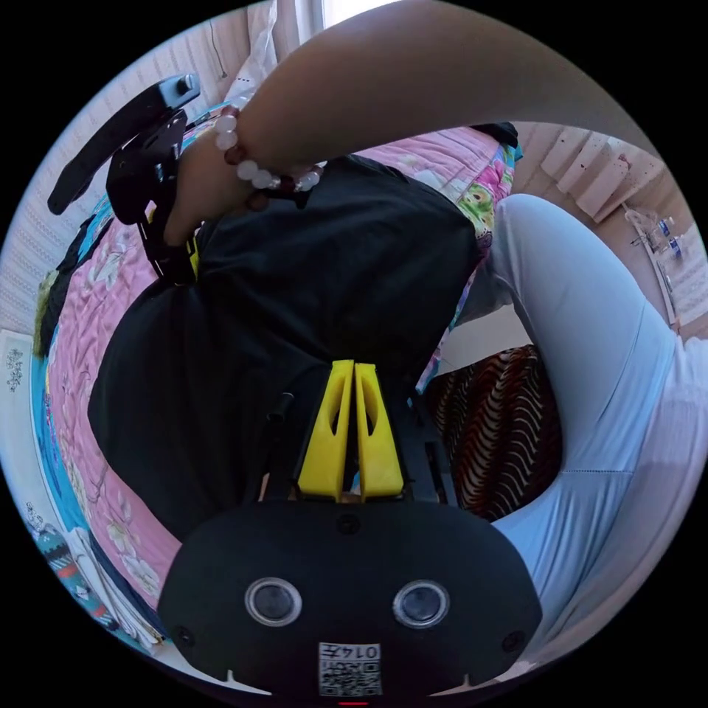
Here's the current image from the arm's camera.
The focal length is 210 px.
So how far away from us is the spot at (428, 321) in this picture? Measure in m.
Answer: 0.184m
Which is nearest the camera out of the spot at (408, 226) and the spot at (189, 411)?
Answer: The spot at (189, 411)
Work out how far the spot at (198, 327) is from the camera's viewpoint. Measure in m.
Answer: 0.145m
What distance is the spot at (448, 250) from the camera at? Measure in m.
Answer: 0.183m
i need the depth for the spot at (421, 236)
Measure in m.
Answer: 0.173m
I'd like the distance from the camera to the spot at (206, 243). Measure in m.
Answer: 0.169m
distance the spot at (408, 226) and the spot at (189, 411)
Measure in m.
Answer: 0.255m
